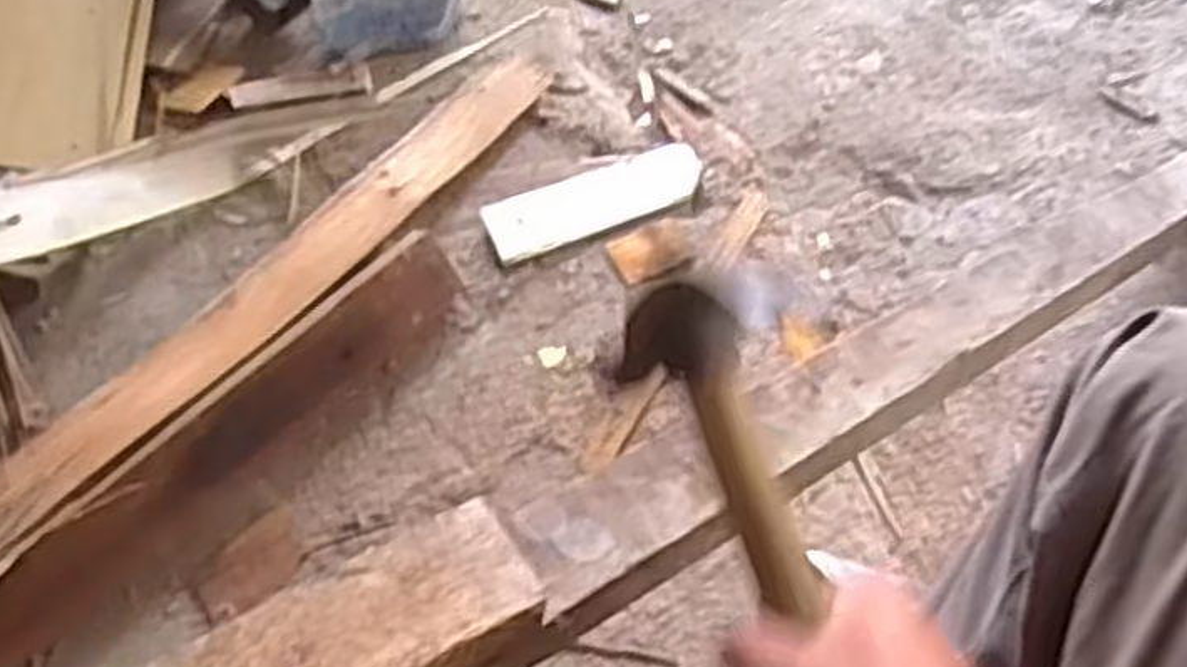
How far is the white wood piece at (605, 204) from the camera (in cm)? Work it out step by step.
Edge pixels: (489, 242), (702, 164)
Physical size ≈ 20.5 cm
Size in pixels = √((702 - 489)² + (242 - 164)²) = 227 px
Focal length ≈ 1180 px
Depth = focal length × physical size / size in pixels = 1180 × 20.5 / 227 = 106.6 cm
